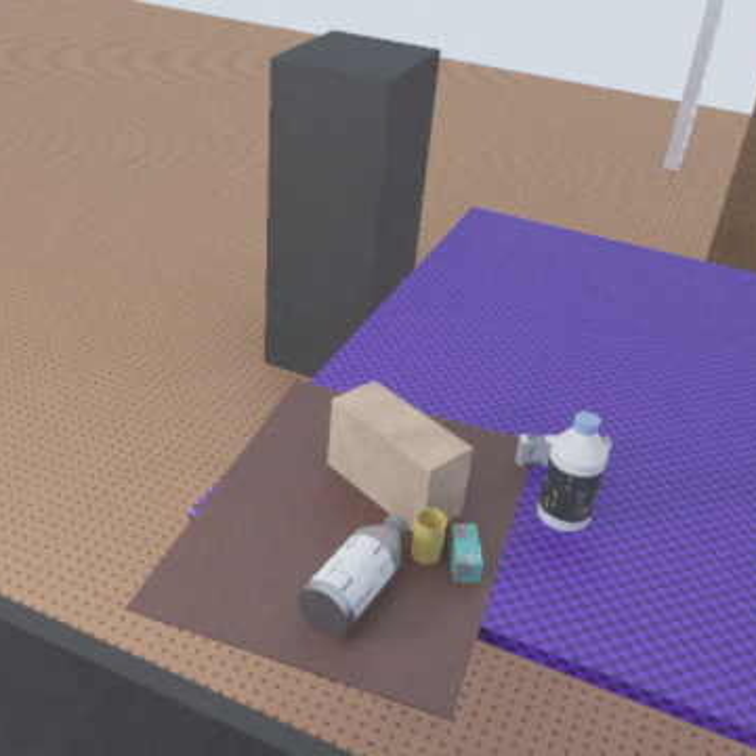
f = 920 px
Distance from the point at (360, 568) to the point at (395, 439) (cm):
18.1
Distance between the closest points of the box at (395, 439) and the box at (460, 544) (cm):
2.3
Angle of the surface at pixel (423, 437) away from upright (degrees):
90
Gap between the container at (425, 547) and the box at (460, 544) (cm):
1.2
